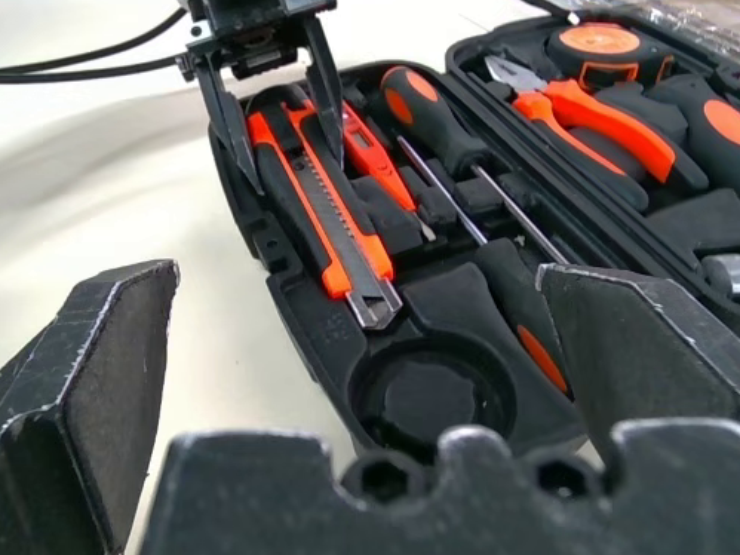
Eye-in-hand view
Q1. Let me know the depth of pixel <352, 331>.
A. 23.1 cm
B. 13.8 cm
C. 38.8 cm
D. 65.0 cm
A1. A.

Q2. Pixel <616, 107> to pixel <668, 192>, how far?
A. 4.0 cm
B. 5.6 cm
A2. B.

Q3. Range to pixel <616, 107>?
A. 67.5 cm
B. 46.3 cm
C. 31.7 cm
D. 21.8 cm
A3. C.

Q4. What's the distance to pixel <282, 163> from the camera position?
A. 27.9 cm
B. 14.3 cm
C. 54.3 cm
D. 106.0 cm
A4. A.

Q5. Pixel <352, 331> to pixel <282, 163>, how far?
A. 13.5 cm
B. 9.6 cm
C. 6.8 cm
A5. B.

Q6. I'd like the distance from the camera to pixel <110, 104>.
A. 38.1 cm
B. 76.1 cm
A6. A.

